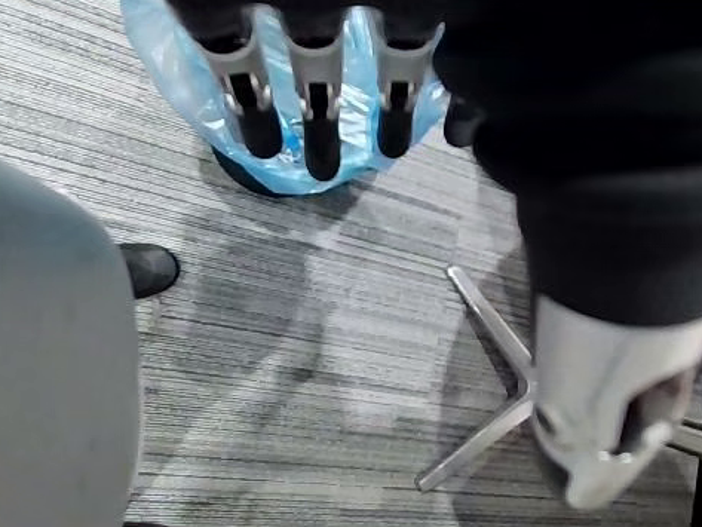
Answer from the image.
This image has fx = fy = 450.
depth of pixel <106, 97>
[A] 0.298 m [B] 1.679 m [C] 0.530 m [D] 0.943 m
[C] 0.530 m
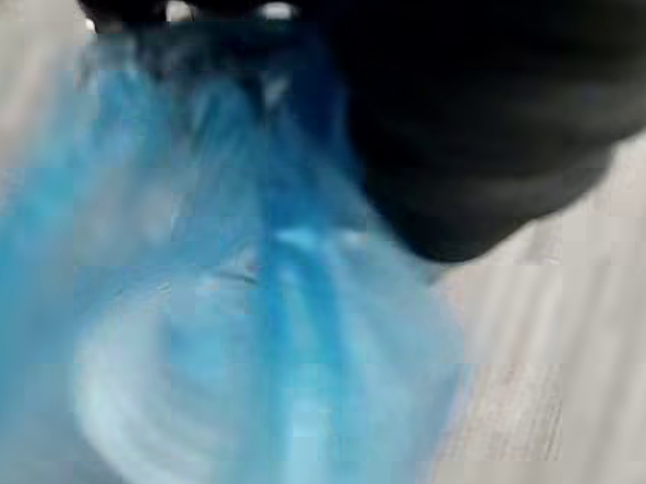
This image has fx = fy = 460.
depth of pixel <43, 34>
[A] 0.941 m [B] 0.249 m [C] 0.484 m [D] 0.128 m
[C] 0.484 m
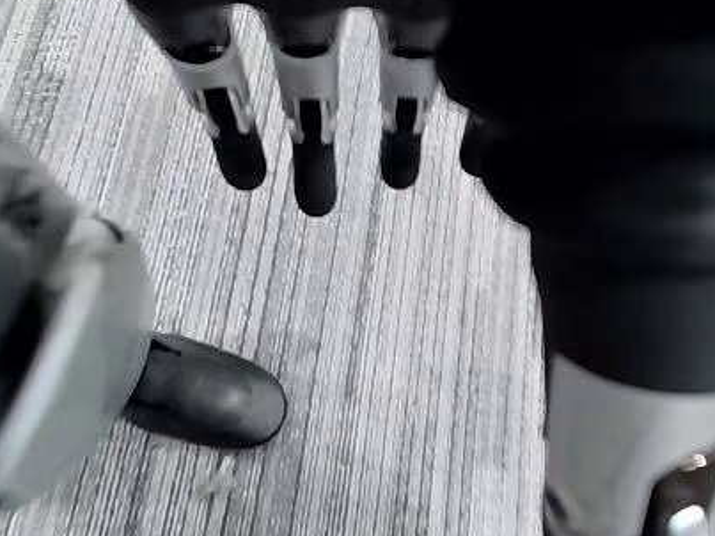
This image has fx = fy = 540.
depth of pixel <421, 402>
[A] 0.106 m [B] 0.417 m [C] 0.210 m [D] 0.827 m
[B] 0.417 m
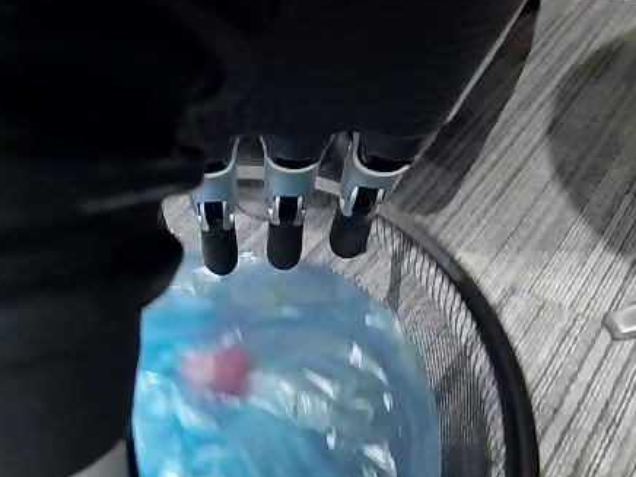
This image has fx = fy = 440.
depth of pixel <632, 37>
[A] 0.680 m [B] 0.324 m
[A] 0.680 m
